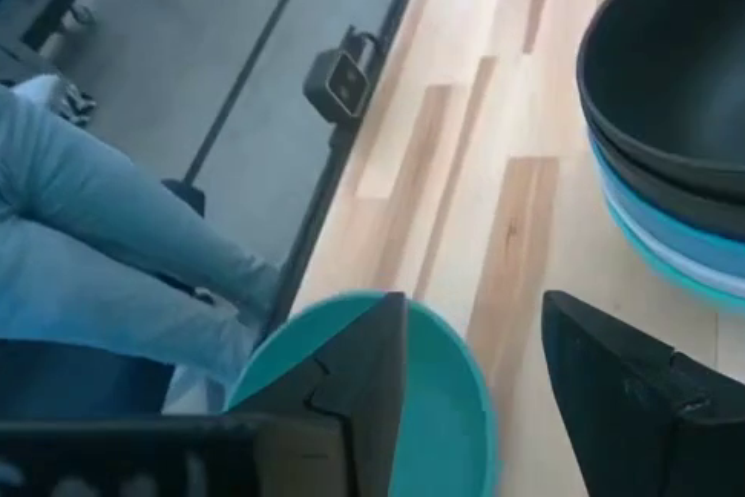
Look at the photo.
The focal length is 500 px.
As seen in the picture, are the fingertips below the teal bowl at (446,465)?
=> No.
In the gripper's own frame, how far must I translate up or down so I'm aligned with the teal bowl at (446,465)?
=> 0.159 m down.
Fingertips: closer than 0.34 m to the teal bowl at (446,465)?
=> Yes.
